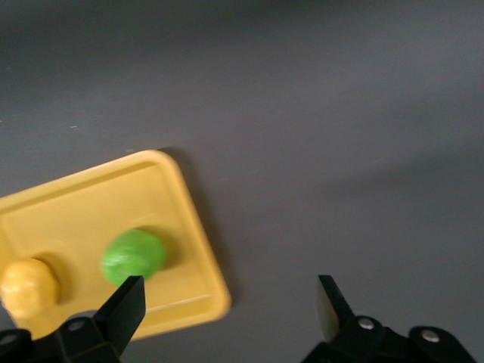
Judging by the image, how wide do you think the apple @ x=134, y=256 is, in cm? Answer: About 7.7 centimetres.
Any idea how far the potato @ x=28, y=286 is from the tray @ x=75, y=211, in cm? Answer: It's about 11.2 centimetres.
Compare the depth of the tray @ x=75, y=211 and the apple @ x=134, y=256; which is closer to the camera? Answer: Going with the apple.
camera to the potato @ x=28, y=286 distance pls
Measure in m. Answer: 0.388 metres.
